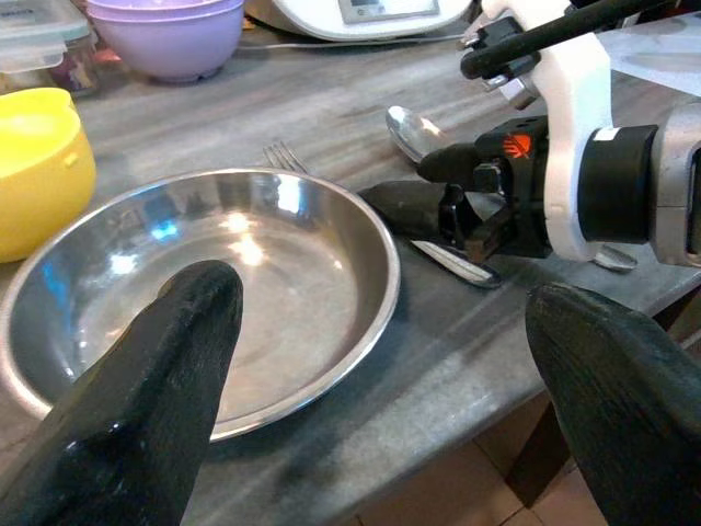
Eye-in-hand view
- the point at column 444, row 214 distance to camera: 0.204 meters
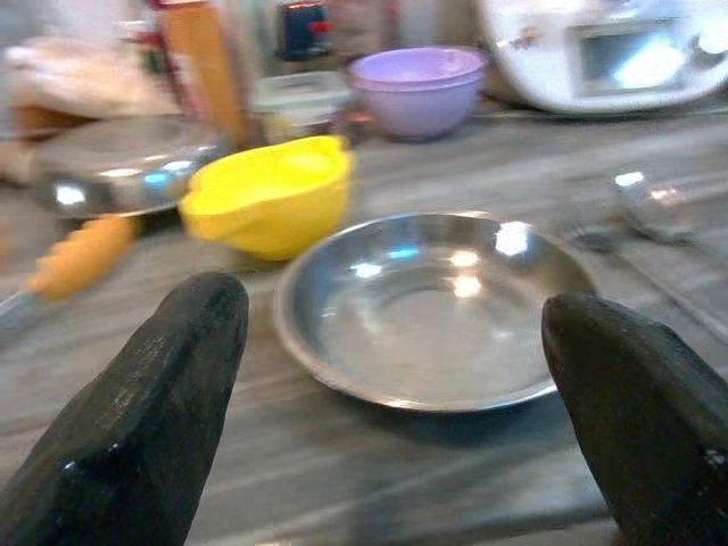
- the point at column 685, row 528 distance to camera: 0.061 meters
